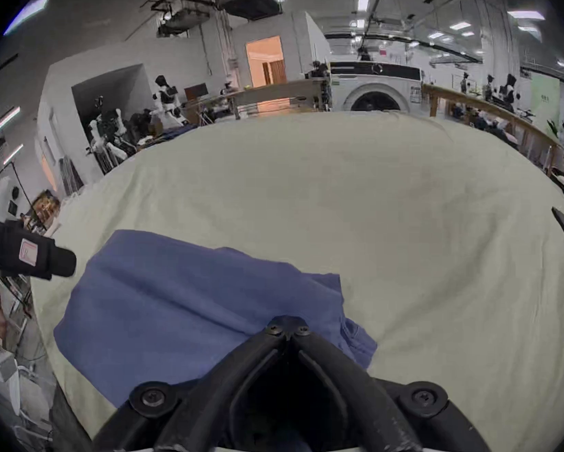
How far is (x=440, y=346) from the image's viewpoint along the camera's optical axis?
86 mm

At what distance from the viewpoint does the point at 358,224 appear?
0.612ft

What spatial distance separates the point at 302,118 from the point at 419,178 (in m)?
0.57

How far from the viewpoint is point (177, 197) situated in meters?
0.30

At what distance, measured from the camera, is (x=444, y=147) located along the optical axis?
1.057 ft

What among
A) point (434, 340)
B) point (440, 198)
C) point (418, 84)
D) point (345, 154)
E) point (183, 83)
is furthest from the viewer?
point (183, 83)

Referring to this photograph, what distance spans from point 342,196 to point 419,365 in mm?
192

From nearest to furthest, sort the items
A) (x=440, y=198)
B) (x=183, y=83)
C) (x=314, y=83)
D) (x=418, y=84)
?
(x=440, y=198), (x=418, y=84), (x=314, y=83), (x=183, y=83)

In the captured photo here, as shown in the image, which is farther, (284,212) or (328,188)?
(328,188)

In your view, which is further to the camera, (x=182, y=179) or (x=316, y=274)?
(x=182, y=179)

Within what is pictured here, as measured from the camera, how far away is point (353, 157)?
1.022ft

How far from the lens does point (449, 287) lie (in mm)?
115

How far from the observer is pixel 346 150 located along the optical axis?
0.34 m

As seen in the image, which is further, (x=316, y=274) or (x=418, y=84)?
(x=418, y=84)

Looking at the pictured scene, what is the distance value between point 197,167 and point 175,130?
789 mm

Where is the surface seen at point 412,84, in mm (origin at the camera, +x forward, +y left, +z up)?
(801, -781, 872)

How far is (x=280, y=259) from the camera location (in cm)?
17.0

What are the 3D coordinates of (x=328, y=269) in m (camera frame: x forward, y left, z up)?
(0.154, -0.038, -0.035)

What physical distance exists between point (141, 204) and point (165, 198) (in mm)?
65

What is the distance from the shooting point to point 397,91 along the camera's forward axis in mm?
871

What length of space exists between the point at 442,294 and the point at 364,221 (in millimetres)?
105

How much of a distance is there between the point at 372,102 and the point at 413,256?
127.2cm

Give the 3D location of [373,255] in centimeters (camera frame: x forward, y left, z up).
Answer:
(15.6, -7.9, -2.5)
